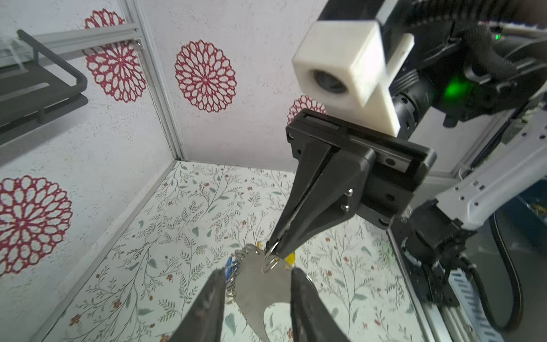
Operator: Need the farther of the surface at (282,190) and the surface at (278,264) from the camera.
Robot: surface at (282,190)
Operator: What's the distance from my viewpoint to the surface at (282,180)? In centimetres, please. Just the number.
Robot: 66.5
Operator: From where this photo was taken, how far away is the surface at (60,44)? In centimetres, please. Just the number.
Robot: 37.3
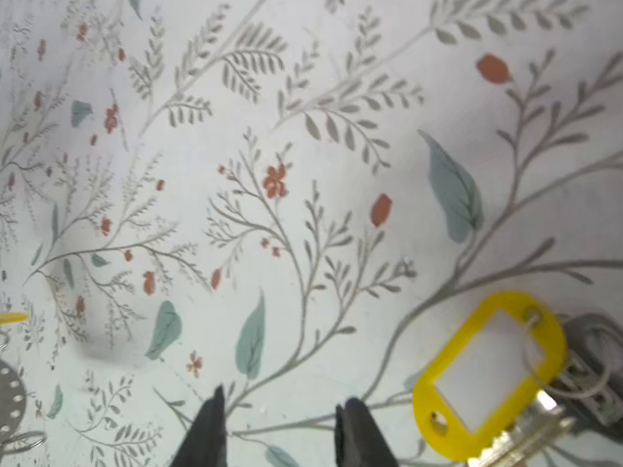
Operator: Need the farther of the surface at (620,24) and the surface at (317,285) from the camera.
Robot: surface at (317,285)
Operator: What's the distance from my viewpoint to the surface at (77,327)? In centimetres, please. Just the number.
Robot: 27.0
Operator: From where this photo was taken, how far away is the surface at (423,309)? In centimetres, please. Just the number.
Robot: 13.5
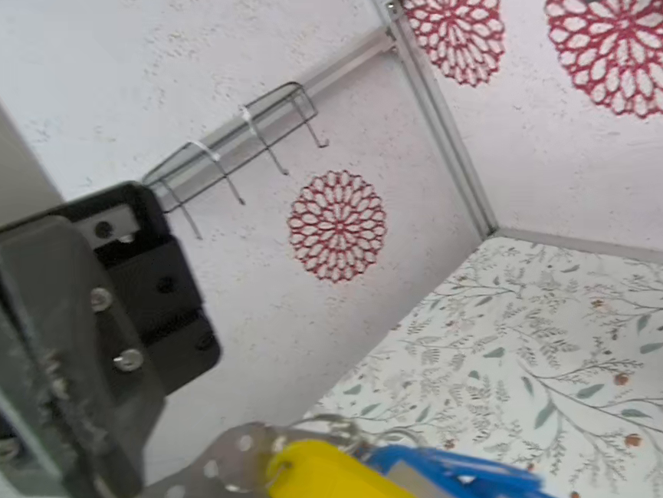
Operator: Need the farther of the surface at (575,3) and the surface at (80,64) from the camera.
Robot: surface at (80,64)
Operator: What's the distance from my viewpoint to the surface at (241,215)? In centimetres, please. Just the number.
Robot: 78.5
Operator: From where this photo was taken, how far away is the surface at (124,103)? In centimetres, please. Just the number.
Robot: 72.2
